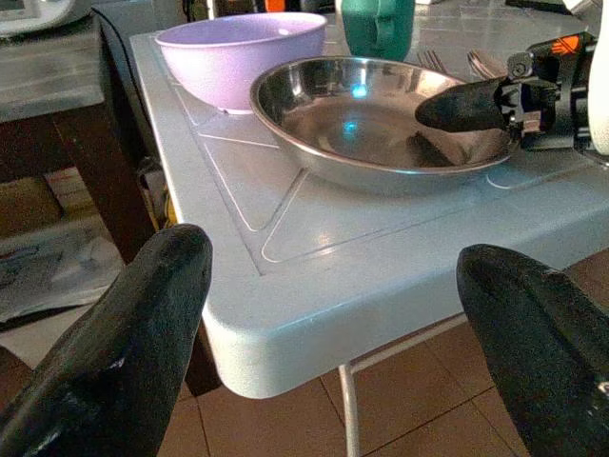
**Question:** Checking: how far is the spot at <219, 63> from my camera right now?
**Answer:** Its depth is about 28.4 centimeters.

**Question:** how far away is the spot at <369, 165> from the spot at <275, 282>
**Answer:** I get 7.7 centimeters.

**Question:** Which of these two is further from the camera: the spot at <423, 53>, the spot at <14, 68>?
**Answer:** The spot at <14, 68> is more distant.

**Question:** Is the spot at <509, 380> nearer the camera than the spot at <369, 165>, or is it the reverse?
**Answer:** The spot at <509, 380> is nearer the lens.

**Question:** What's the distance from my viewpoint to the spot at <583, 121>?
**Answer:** 19.9 centimeters, roughly.

